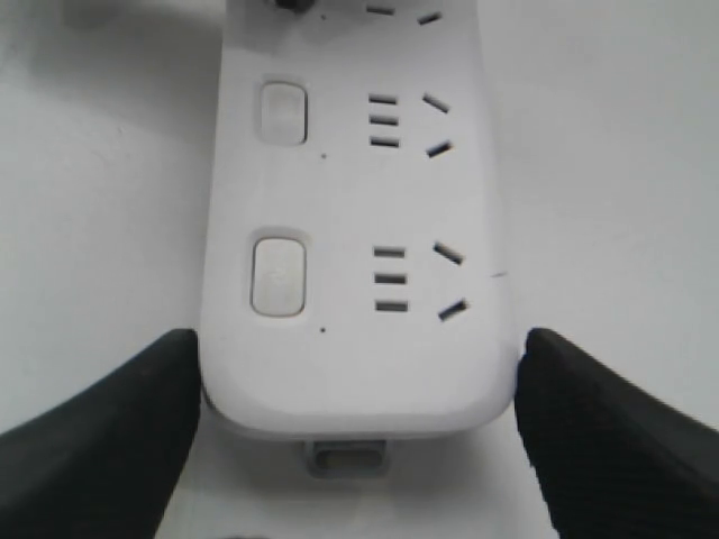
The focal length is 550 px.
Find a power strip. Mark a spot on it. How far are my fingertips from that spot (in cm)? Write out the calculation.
Where the fingertips would meet: at (365, 391), depth: about 12.0 cm
Power strip: at (360, 372), depth: about 10.4 cm
Ahead = object depth - fingertip depth = 10.4 - 12.0 = -1.6 cm
Right of the fingertips: about -0.1 cm
Down from the fingertips: about -0.8 cm
Total distance = sqrt(ahead^2 + right^2 + down^2) = sqrt((-1.6)^2 + (-0.1)^2 + (-0.8)^2) = 1.8 cm
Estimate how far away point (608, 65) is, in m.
0.198
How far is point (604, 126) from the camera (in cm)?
18.8
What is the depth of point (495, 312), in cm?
11.3
